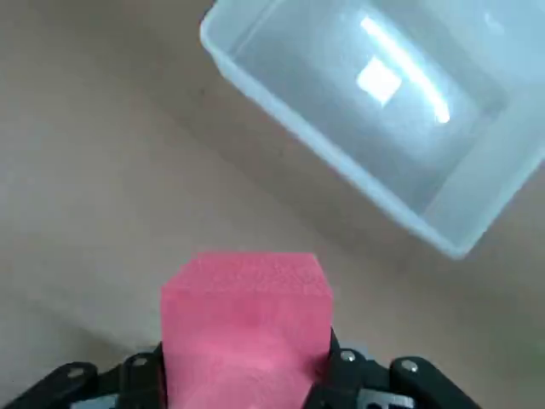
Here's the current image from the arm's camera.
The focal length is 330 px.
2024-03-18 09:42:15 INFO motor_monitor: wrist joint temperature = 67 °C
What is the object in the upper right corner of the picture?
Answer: It is a translucent plastic container.
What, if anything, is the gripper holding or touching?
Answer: A pink block-shaped object.
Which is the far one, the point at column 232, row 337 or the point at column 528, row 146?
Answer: point at column 528, row 146
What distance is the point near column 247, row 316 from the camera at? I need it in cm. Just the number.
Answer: 11.2
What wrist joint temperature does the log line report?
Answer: The log line reports a wrist joint temperature of 67 °C.
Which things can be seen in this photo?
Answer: A translucent plastic container, a pink block-shaped object and black gripper parts are in view above a plain beige-grey surface.
